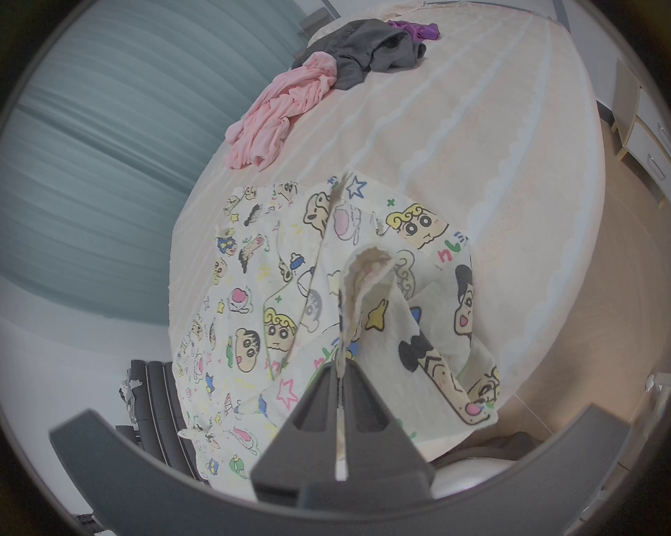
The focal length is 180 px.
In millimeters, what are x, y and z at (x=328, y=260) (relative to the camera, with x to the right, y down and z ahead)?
(-6, -7, 168)

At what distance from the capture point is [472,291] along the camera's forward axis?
0.10m

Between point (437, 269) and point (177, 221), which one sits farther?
point (177, 221)

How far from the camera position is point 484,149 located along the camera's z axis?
0.376 ft

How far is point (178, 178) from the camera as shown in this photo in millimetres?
1001

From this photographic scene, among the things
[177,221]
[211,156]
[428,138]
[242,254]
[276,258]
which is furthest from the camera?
[211,156]

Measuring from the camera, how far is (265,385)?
168 mm

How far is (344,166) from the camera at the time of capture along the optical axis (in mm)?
203

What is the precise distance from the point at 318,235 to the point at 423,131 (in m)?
0.16

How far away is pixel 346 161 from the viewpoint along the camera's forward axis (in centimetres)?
20.4

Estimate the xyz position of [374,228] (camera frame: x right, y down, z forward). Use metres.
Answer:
(0.034, -0.034, 0.152)

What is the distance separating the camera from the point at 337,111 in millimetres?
256

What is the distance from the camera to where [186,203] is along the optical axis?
2.918 feet

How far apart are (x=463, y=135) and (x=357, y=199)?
0.13 meters

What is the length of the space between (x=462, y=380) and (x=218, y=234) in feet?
1.28

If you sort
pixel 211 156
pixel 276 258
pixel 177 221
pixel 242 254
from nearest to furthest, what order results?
pixel 276 258
pixel 242 254
pixel 177 221
pixel 211 156

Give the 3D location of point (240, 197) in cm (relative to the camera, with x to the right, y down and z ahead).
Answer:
(-18.2, -13.7, 31.3)

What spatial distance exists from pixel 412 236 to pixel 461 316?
0.07m

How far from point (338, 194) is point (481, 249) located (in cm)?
14.1

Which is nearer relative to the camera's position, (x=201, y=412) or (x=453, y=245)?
(x=453, y=245)

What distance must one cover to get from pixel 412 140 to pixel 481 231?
122mm

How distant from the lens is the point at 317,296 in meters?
0.17

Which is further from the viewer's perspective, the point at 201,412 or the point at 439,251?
the point at 201,412
